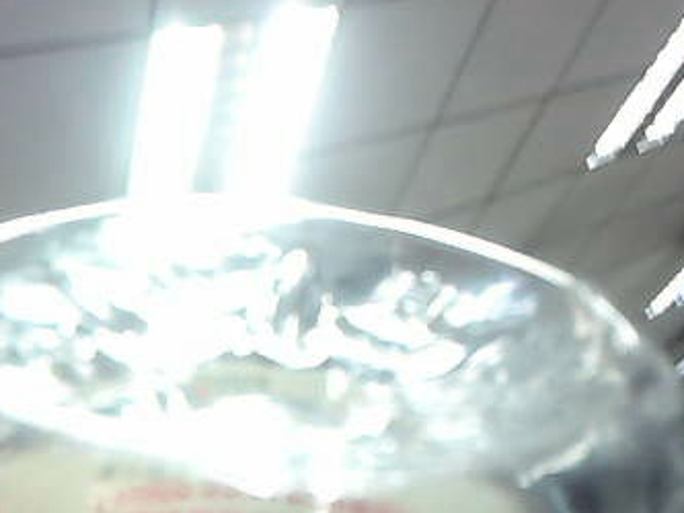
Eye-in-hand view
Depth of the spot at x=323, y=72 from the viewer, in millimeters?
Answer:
It's roughly 2245 millimeters from the lens.
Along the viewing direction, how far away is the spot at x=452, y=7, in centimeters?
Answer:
About 232.0 centimeters.
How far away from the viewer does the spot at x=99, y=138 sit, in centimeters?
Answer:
Approximately 200.7 centimeters.
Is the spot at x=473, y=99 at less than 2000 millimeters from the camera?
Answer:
No
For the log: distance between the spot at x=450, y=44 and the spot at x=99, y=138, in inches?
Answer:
The distance is about 37.2 inches.
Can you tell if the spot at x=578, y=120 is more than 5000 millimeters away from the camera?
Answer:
No
